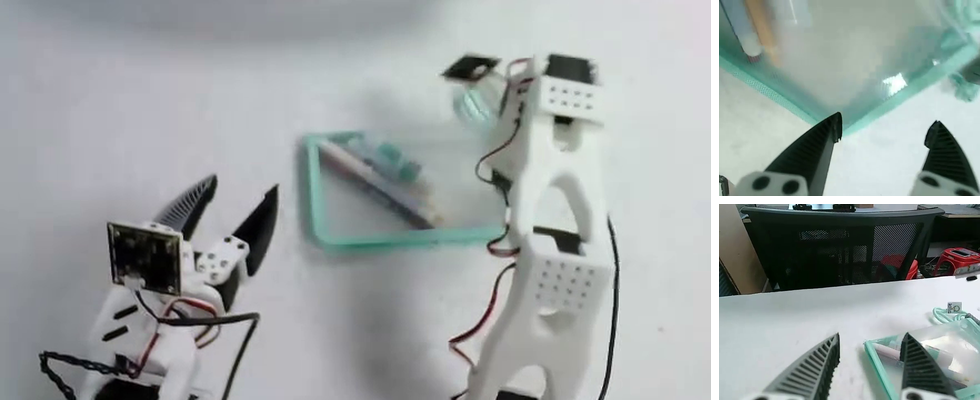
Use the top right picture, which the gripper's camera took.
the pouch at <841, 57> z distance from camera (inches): 5.5
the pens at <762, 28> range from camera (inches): 5.3
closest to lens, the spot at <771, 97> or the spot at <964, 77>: spot at <964, 77>
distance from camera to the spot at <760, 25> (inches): 5.2
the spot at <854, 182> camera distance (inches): 8.2
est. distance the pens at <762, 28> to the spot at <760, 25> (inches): 0.1
